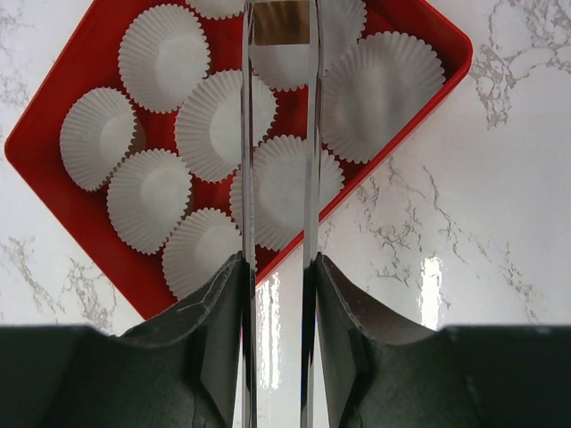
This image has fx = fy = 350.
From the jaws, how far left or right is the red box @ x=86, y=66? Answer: Best guess: 13.9 centimeters to the left.
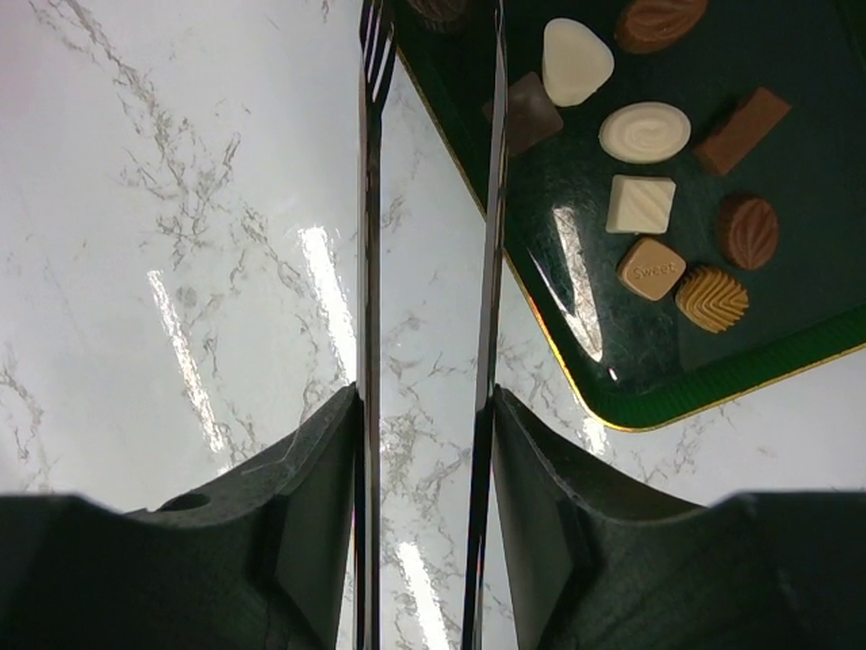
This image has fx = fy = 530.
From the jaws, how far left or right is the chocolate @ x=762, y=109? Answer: Best guess: 14.1 centimeters to the right.
